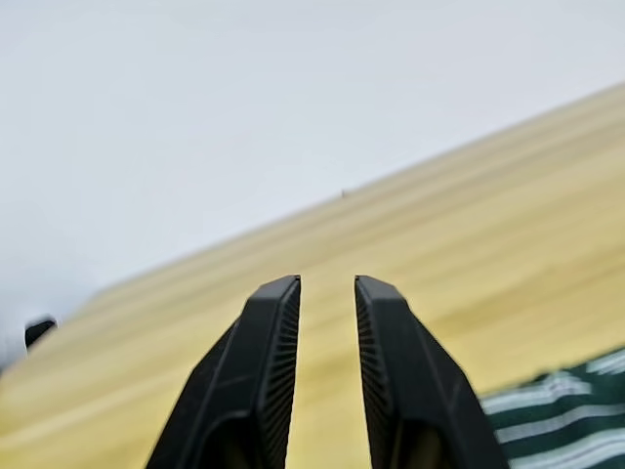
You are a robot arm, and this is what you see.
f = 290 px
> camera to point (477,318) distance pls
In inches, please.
Depth: 10.5 inches.
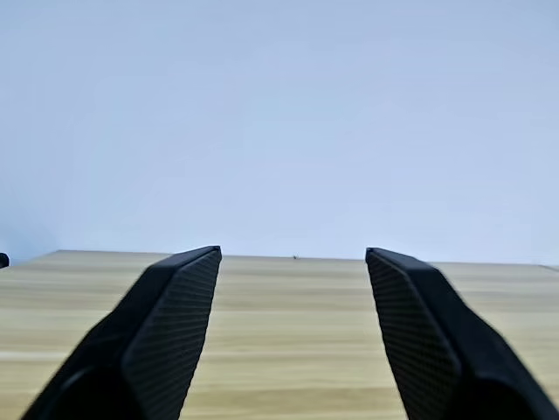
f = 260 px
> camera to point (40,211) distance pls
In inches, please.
Depth: 29.5 inches.
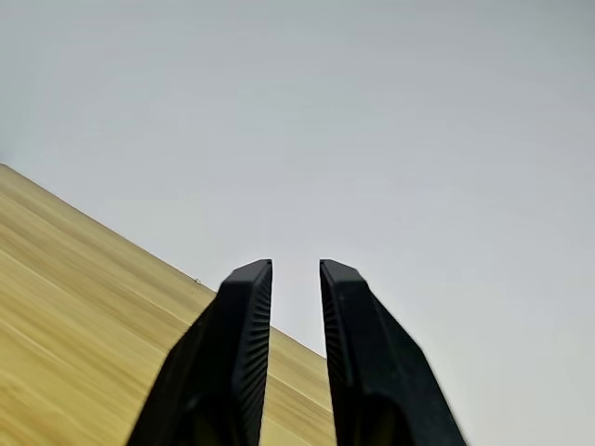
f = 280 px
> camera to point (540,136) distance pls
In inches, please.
Depth: 26.1 inches.
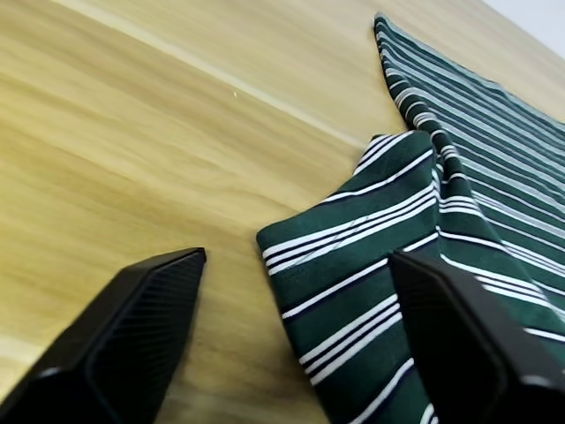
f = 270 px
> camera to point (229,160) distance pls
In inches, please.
Depth: 4.9 inches.
